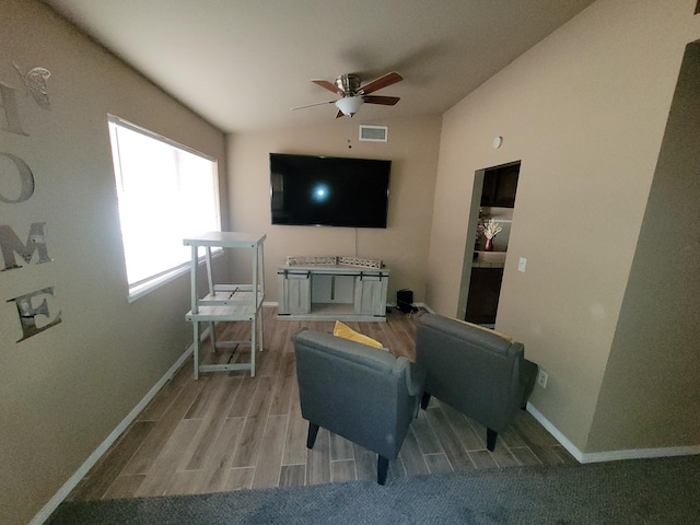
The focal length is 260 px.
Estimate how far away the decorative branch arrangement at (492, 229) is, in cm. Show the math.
Opposite edges: (482, 229), (502, 229)
True size ≈ 26.7 cm
Apparent size = 502 - 482 = 20 px
Distance from the camera = focal length * true size / apparent size = 260 * 26.7 / 20 = 347.1 cm
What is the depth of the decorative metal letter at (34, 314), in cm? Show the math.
Opposite edges: (6, 302), (53, 287)
True size ≈ 23.2 cm
Apparent size = sqrt((53 - 6)^2 + (302 - 287)^2) = 49 px
Distance from the camera = focal length * true size / apparent size = 260 * 23.2 / 49 = 123.1 cm
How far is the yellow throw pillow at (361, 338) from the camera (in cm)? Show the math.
Opposite edges: (332, 331), (383, 346)
True size ≈ 34.1 cm
Apparent size = sqrt((383 - 332)^2 + (346 - 331)^2) = 53 px
Distance from the camera = focal length * true size / apparent size = 260 * 34.1 / 53 = 167.3 cm
